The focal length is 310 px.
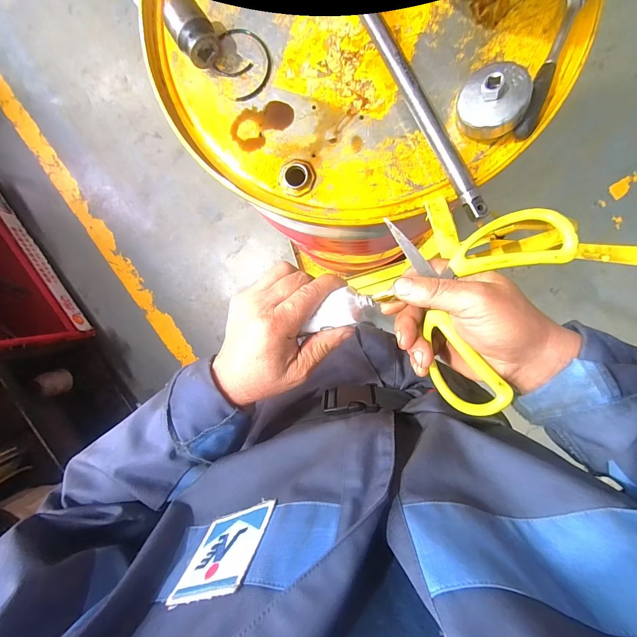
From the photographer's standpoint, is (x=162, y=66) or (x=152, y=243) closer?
(x=162, y=66)

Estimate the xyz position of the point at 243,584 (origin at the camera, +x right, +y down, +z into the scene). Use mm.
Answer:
(-41, 148, 174)

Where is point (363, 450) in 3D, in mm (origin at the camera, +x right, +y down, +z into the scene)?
(35, 101, 238)

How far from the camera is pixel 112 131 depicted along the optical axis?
141.1 cm

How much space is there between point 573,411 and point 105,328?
1.72m

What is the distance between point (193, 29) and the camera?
38.8 cm

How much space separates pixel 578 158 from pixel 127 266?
6.407 ft

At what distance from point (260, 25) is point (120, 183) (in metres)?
1.31

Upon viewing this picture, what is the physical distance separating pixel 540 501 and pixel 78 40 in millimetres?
2113

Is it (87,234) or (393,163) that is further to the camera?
(87,234)

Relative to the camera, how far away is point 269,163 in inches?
16.78

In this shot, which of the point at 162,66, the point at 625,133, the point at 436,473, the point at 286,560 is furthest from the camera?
the point at 625,133

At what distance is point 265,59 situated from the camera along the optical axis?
42.3 centimetres

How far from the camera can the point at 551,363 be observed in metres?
0.22

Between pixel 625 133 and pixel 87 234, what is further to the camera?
pixel 87 234

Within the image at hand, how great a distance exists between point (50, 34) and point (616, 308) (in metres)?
2.68

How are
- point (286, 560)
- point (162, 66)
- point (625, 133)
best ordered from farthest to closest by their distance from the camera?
1. point (625, 133)
2. point (162, 66)
3. point (286, 560)

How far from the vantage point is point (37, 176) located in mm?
1438

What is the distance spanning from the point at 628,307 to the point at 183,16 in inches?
66.88

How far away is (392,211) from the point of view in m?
0.41

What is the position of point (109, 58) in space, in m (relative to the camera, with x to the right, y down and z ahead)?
(-0.900, -1.121, 1.353)

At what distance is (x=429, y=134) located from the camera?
14.68 inches

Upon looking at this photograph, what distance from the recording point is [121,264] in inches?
56.84
